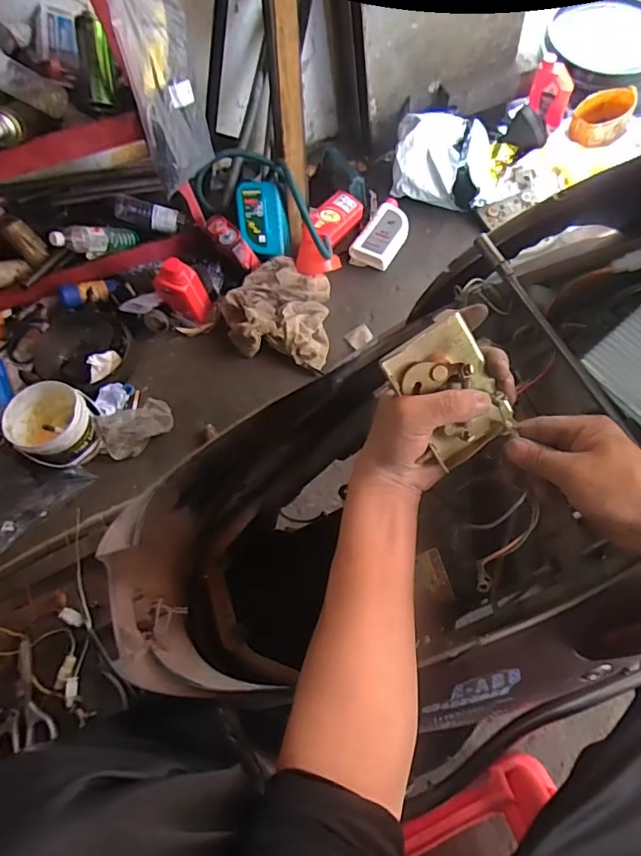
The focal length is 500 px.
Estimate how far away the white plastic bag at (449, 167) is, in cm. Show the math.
Opposite edges: (393, 162), (492, 162)
Actual span ≈ 29.8 cm
Apparent span = 492 − 393 = 99 px
Depth = focal length × actual span / apparent span = 500 × 29.8 / 99 = 150.5 cm
